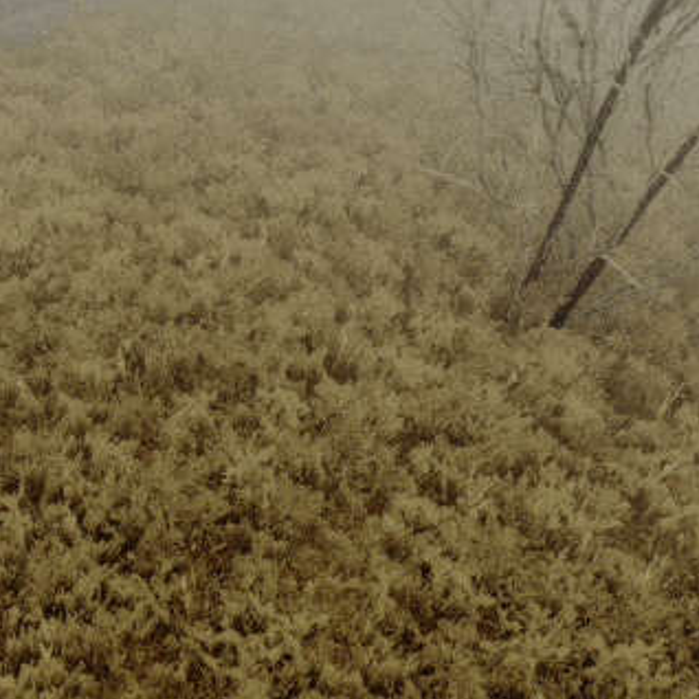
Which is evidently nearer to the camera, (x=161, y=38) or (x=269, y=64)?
(x=161, y=38)

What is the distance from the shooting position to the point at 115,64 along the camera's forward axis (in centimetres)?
1292

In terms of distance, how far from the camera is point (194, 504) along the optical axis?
4.91m

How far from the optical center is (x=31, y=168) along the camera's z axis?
326 inches

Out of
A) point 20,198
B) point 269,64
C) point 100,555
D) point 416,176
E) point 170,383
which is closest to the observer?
point 100,555

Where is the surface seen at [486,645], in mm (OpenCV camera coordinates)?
(836, 1904, 4701)

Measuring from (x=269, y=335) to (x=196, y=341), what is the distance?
3.03 feet

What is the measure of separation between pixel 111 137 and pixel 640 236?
7591 mm

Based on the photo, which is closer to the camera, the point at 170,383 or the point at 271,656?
the point at 271,656

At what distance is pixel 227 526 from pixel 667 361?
5.71 metres

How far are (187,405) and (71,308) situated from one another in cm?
185

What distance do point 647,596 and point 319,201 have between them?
642cm

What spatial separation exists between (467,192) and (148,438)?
6550mm

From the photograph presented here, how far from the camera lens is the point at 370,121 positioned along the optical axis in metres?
12.6

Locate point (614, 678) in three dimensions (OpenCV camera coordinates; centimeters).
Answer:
(170, 220, 503)

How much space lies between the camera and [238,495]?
202 inches

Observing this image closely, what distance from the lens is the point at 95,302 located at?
6.85m

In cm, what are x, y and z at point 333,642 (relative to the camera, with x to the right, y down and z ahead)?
(-14, 189, 453)

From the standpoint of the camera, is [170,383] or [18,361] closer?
[18,361]

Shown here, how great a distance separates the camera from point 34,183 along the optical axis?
8.11 m

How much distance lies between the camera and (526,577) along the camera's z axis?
203 inches

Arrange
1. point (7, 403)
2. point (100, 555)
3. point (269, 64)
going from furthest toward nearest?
point (269, 64) > point (7, 403) > point (100, 555)

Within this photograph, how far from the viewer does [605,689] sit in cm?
502
